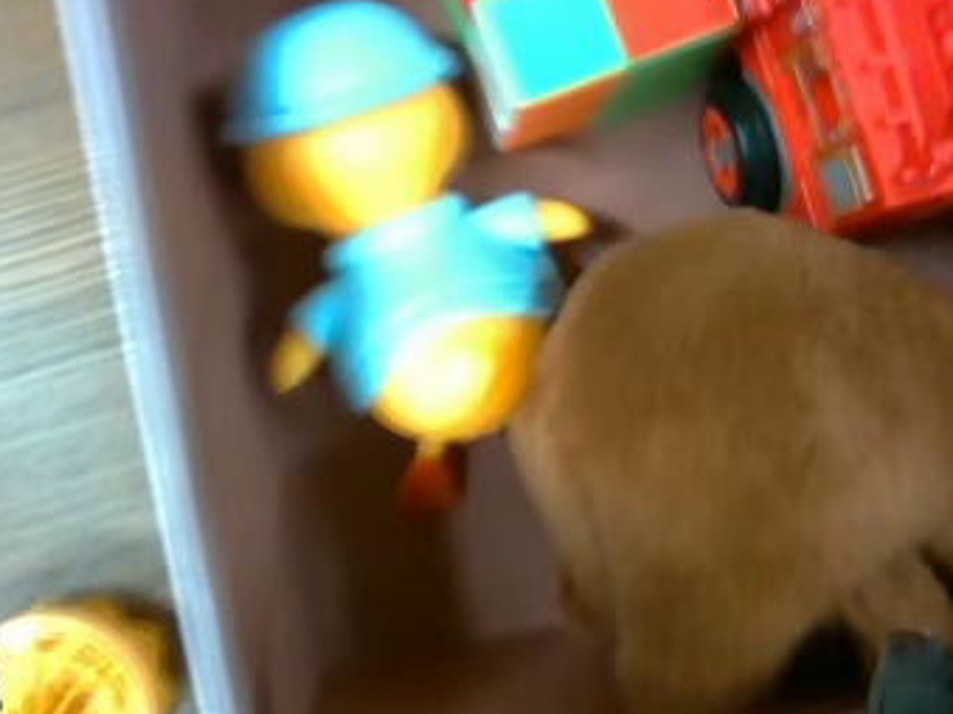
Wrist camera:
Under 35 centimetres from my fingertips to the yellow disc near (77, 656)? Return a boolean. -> true
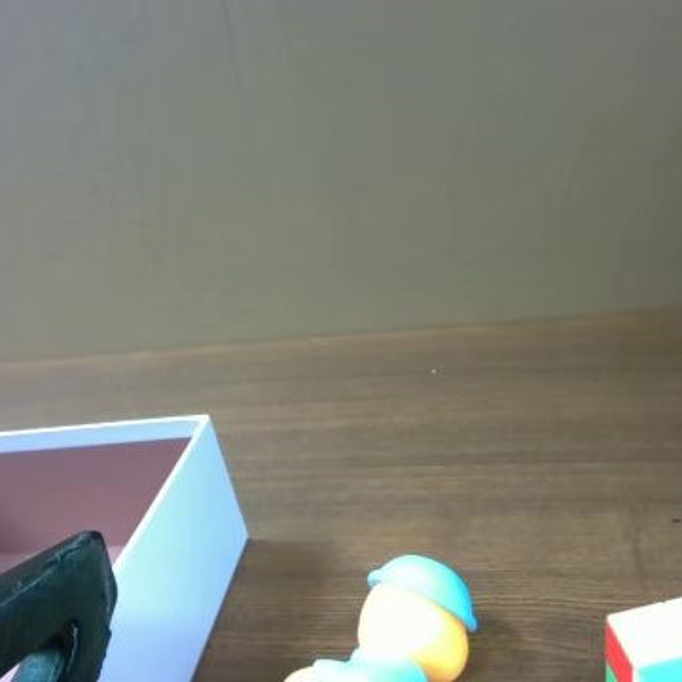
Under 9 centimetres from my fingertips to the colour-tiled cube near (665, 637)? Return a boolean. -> false
